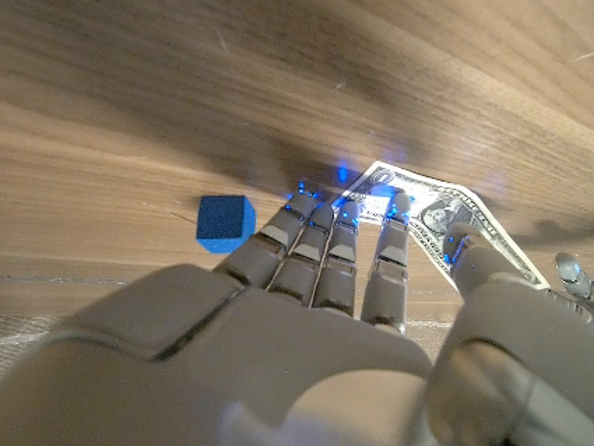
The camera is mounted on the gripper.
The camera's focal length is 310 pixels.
Which one is less deep in the scene, pixel <352, 118> or pixel <558, 228>?
Pixel <352, 118>
Which one is less deep in the scene, the small blue bottle cap near <225, 217> or pixel <7, 348>?
The small blue bottle cap near <225, 217>
Which one is less deep in the scene, pixel <487, 160> or pixel <17, 316>?
Pixel <487, 160>
Which one is less deep in the scene, pixel <126, 316> or pixel <44, 267>?
Pixel <126, 316>
What is the distance between pixel <17, 316> and pixel <126, 316>, measured point to point? Roughly is fine. Say it as you would aloud.
Six hundred twenty-five millimetres
How far is pixel <44, 267> from the small blue bottle cap near <225, 217>? Roughly is fine. Say it as you would aloud.
Two hundred twenty-nine millimetres
